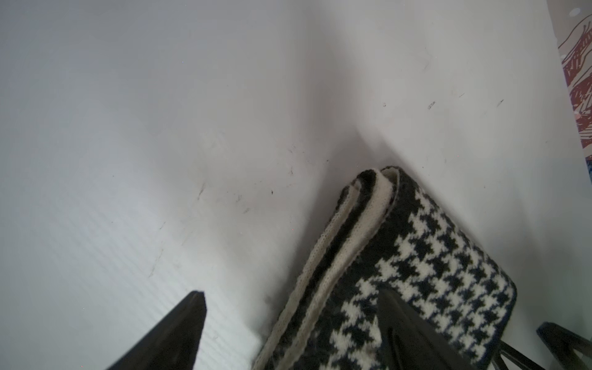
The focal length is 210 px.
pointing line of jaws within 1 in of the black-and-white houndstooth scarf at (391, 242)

no

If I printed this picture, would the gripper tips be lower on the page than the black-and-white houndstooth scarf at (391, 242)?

yes

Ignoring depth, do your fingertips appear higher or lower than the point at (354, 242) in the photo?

lower

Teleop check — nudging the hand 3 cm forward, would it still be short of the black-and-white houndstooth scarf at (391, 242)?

yes

